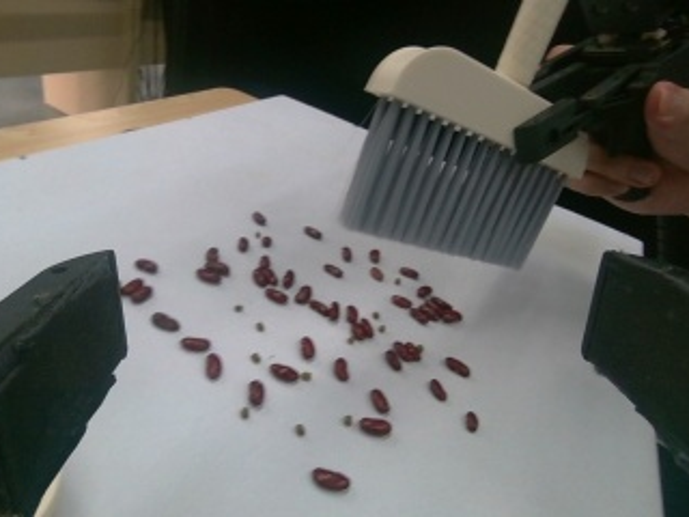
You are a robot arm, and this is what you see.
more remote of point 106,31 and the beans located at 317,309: point 106,31
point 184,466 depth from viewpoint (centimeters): 20.0
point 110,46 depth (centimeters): 153.3
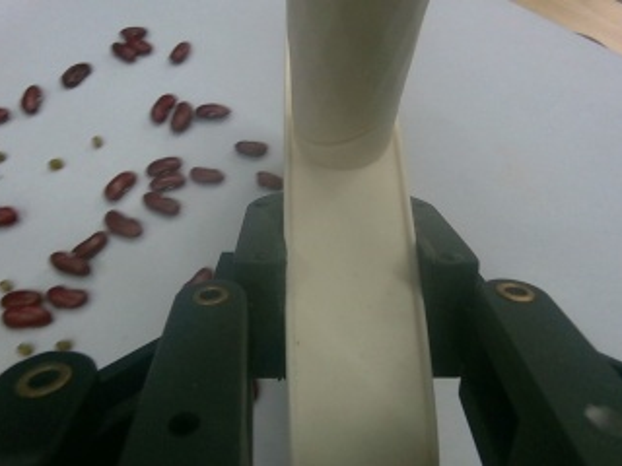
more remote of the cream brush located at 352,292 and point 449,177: point 449,177
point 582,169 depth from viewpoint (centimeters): 21.4
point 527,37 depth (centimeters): 26.2
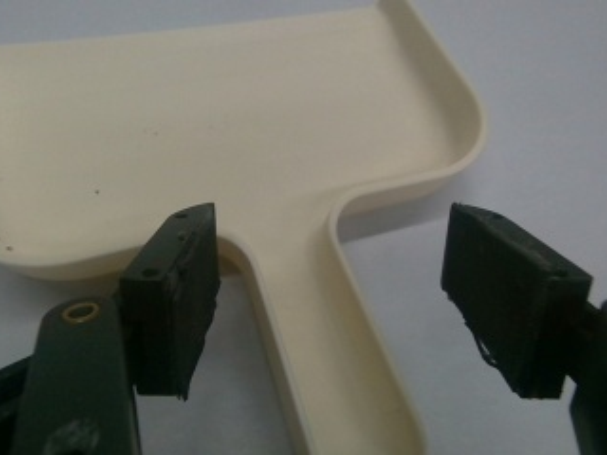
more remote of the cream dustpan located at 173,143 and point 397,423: cream dustpan located at 173,143
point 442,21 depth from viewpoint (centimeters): 20.2
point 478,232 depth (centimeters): 8.7
